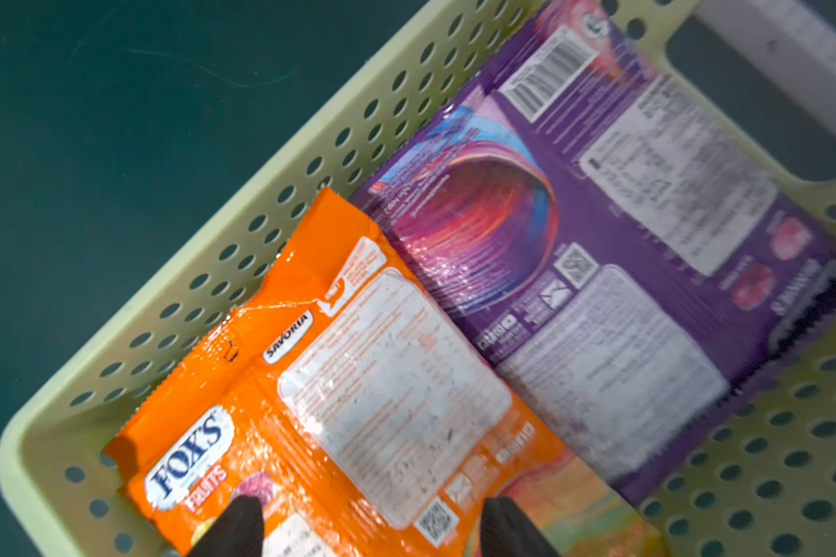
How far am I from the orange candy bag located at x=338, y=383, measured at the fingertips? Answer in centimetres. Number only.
4.8

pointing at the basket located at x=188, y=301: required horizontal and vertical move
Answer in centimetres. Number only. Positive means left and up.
6.6, 2.7

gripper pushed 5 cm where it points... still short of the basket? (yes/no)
Yes

